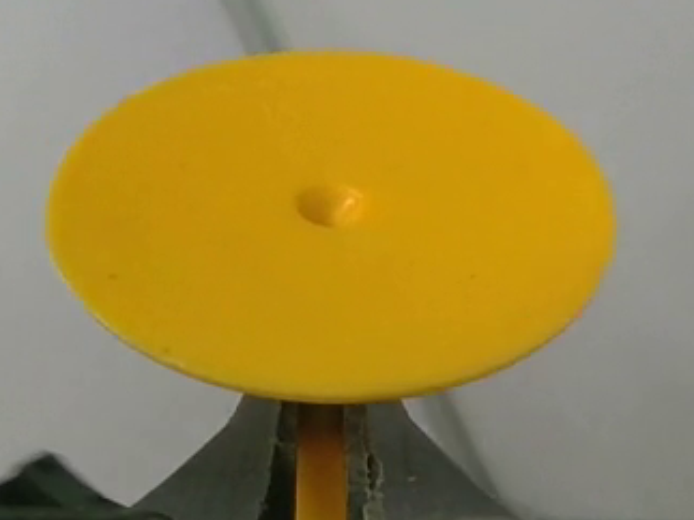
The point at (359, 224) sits 0.103 meters from the camera.
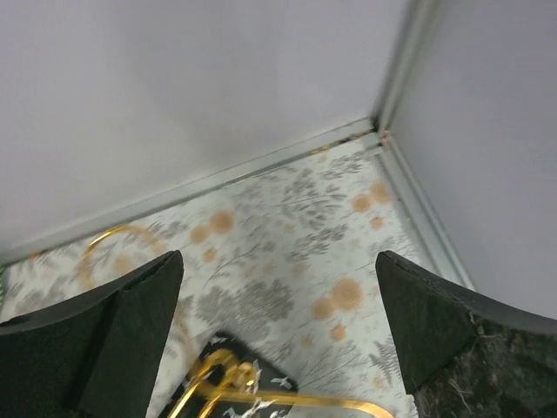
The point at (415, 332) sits 0.106 meters from the camera.
